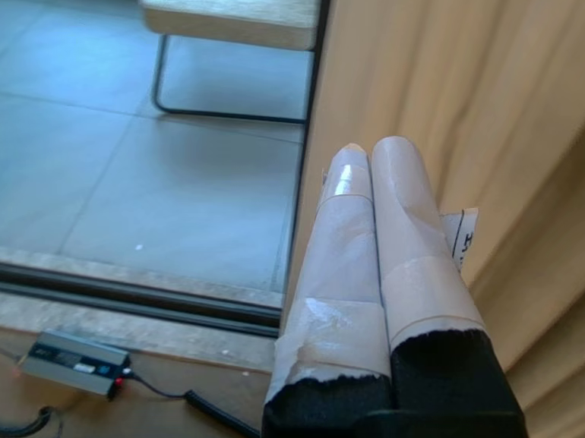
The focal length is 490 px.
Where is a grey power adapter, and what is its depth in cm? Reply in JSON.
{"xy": [74, 362], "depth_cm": 112.4}
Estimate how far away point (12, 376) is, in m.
1.12
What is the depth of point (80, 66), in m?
1.87
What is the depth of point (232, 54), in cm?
201.6
